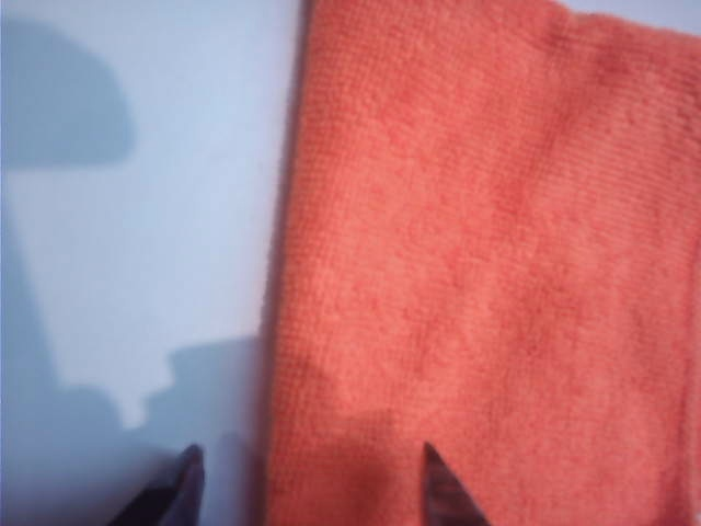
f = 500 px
fingers to the rag near 494,273 forward along the gripper's pointing direction (centimetres) = 4.6
the rag near 494,273 left or right of hand = right
EE-frame vertical error the rag near 494,273 (centimetres) = 1.6 up
